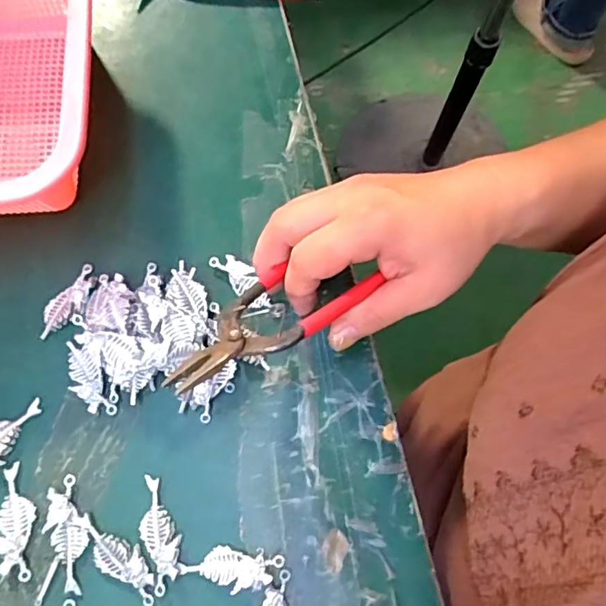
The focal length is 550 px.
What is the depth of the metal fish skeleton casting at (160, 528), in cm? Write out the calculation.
Endpoints: (144, 476), (172, 580)
True size ≈ 5.7 cm
Apparent size = sqrt((172 - 144)^2 + (580 - 476)^2) = 108 px
Distance from the camera = focal length * true size / apparent size = 550 * 5.7 / 108 = 29.0 cm
